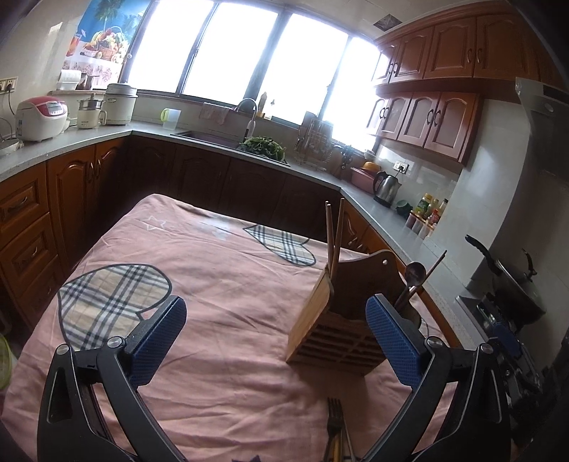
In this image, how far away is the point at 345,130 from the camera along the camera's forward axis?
187.0cm

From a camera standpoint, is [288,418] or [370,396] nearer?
[288,418]

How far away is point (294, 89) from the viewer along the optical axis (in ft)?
5.512

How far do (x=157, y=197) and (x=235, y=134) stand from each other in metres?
1.306

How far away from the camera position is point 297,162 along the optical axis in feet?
5.286

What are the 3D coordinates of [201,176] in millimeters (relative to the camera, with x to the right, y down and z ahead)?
(-444, -349, 1268)

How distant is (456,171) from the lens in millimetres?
912

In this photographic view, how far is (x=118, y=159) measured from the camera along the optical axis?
1.061 meters

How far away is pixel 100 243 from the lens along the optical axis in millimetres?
333

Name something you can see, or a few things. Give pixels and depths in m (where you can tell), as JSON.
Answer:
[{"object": "table", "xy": [213, 248], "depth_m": 0.442}, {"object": "pan", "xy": [512, 280]}]

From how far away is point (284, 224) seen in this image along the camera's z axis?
146.1 centimetres

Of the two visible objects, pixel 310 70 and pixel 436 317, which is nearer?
pixel 436 317

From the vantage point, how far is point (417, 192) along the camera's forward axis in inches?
51.30

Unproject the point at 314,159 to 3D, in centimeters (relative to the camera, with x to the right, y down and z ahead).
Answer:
(31.8, -58.1, 163.2)

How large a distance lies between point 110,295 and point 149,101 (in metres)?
1.952

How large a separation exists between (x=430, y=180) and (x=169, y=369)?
1.645m

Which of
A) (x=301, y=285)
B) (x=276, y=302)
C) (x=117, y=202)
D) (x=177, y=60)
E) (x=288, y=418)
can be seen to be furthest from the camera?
(x=177, y=60)

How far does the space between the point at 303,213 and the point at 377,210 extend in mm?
483
